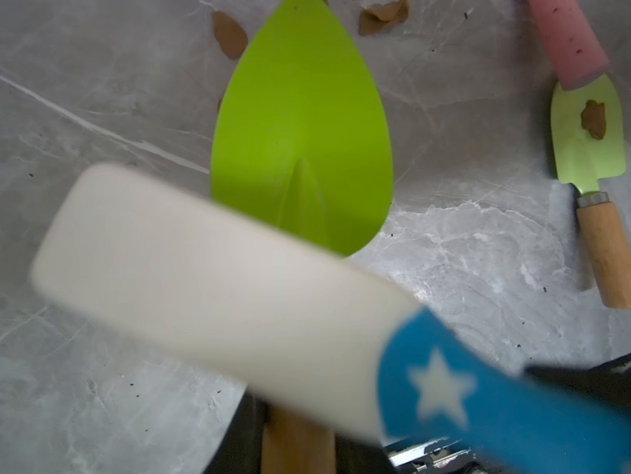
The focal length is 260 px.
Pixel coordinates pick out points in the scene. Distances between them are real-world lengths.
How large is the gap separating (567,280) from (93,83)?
0.410 m

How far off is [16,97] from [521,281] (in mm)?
407

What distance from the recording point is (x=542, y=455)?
0.169ft

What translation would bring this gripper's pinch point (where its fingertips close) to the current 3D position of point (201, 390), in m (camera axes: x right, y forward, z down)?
(-0.080, 0.101, 0.059)

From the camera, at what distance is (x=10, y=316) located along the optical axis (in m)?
0.168

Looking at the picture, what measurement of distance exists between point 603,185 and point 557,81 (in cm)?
9.8

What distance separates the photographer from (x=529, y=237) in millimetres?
245

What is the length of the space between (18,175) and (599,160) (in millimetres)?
455

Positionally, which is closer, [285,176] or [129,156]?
[285,176]

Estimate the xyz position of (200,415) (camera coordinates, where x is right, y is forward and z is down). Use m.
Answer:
(-0.088, 0.197, 0.127)

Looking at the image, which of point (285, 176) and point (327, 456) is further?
point (285, 176)

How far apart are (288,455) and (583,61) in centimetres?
29.8

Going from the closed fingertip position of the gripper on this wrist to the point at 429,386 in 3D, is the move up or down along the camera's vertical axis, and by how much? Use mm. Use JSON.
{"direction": "up", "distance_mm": 21}

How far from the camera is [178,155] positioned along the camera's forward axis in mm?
183

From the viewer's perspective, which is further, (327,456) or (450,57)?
(450,57)

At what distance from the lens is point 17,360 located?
0.170m

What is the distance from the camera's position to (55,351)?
0.174m

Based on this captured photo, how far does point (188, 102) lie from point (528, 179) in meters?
0.283

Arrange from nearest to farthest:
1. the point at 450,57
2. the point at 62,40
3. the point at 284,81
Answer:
the point at 284,81, the point at 62,40, the point at 450,57

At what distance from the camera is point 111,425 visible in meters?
0.185

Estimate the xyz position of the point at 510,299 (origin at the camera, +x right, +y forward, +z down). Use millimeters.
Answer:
(169, 244, 51)

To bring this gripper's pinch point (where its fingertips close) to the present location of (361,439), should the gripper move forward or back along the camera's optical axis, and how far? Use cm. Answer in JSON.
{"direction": "back", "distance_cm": 3.5}

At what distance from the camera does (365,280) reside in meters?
0.063

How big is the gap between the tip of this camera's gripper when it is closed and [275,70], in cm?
11.1

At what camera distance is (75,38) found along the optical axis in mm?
166

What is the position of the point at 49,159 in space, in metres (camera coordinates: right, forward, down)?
(-0.182, 0.167, -0.049)

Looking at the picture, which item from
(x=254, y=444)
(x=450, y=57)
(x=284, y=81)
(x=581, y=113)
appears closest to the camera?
(x=254, y=444)
